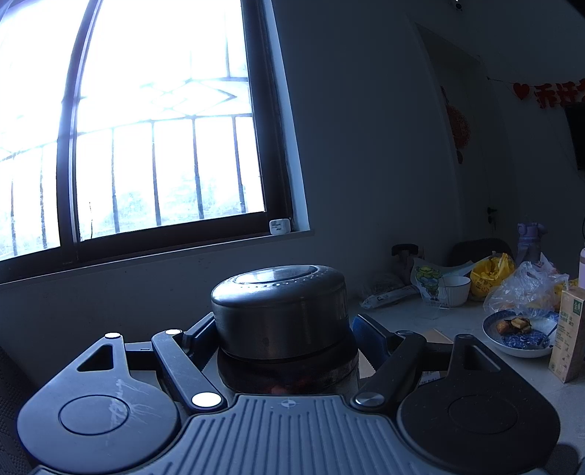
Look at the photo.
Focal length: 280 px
the spot at pixel <435, 212> range from camera - 105 centimeters
the spot at pixel <317, 70> distance to camera - 87 centimeters
the spot at pixel <492, 137> camera distance - 171 centimeters
far object the spot at pixel <295, 221> vs the spot at pixel <75, 276> - The spot at pixel <295, 221>
